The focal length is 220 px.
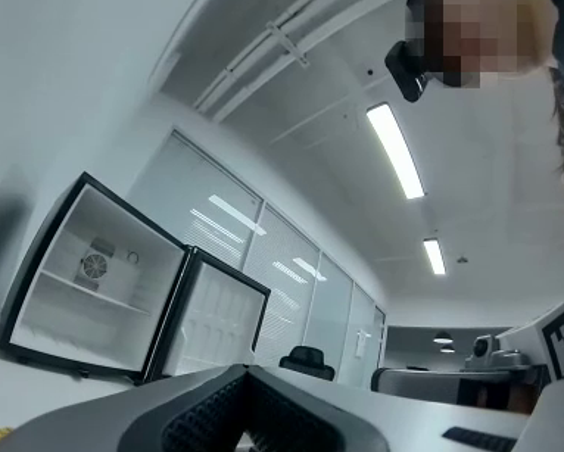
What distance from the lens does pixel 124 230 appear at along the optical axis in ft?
2.009

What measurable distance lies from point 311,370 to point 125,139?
239.6 cm

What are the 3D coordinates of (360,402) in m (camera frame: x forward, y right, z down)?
(0.067, 0.032, 0.063)

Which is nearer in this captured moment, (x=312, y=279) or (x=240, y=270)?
(x=240, y=270)

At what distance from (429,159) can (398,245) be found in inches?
84.69

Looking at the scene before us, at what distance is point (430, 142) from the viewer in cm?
256.3

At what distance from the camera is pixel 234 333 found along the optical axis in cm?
76.3

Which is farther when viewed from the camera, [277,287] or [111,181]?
[277,287]

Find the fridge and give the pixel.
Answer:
(92,298)

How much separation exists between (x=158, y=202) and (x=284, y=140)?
1.917m

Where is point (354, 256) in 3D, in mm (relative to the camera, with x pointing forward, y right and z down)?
(3844, 1263, 518)

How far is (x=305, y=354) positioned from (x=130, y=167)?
2.118 metres

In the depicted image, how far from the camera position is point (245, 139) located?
232.2 cm

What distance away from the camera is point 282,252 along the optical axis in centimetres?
241.4

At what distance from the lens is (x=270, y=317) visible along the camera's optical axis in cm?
208.8

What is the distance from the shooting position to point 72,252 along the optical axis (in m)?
0.513

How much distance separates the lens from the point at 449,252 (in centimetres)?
415.1

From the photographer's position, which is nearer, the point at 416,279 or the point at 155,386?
the point at 155,386
